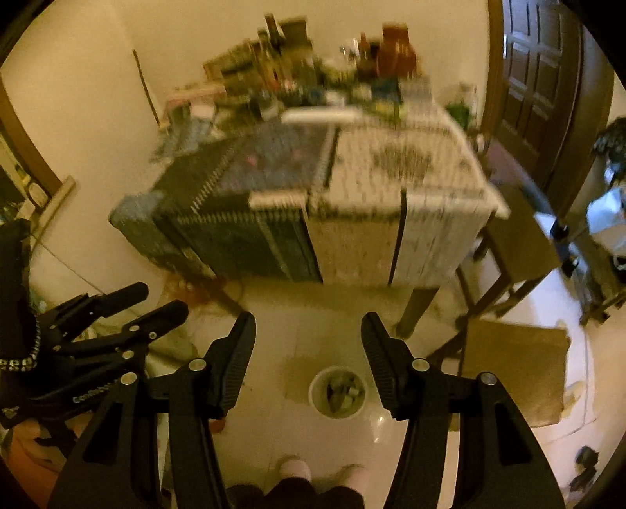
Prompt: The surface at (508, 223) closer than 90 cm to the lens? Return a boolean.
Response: true

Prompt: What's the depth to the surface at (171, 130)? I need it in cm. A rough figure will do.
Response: About 55 cm.

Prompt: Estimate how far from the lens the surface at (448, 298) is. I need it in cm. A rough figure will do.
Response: Somewhere near 87 cm.

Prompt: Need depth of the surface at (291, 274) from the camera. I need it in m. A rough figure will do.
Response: I'd say 0.47 m.

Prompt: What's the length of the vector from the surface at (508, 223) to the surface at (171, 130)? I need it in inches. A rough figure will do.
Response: The distance is about 40 in.

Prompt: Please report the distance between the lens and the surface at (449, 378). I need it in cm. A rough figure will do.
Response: 7 cm from the camera.

